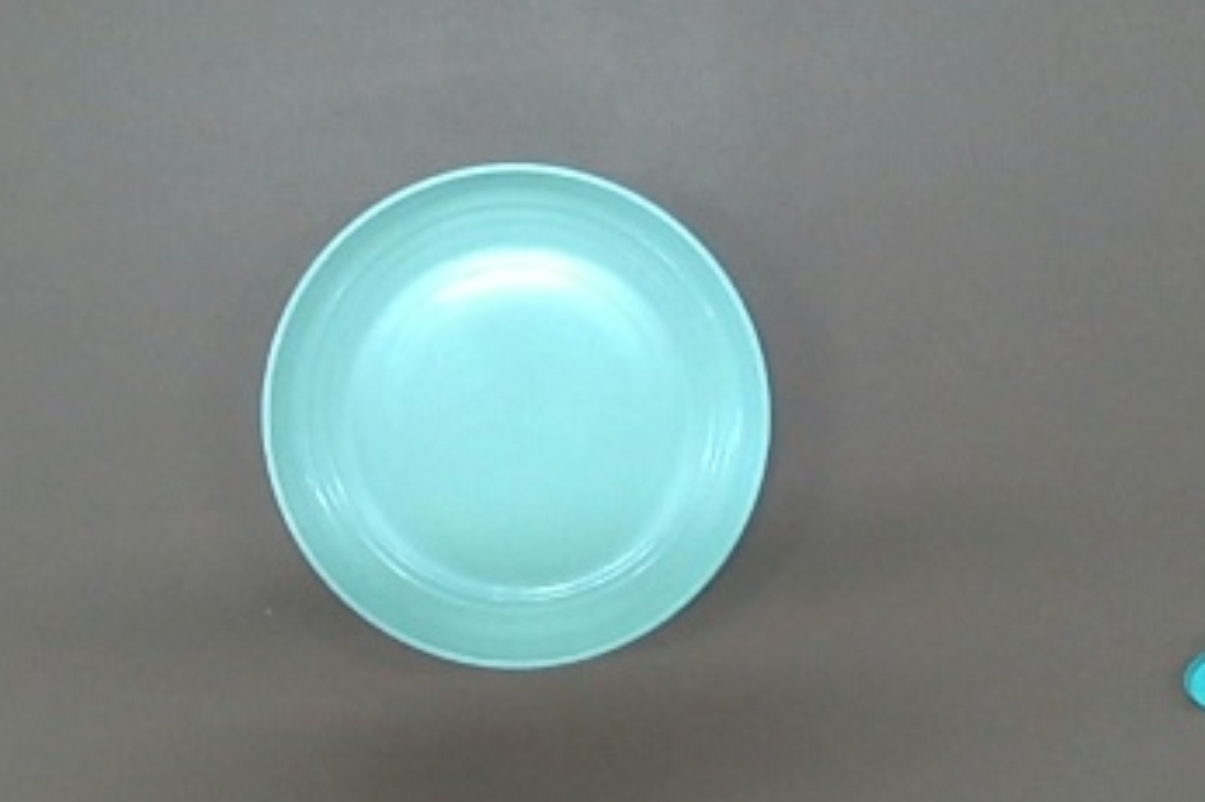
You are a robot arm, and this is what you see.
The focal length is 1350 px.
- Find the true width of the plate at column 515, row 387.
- 0.196 meters
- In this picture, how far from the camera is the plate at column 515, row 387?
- 0.542 meters
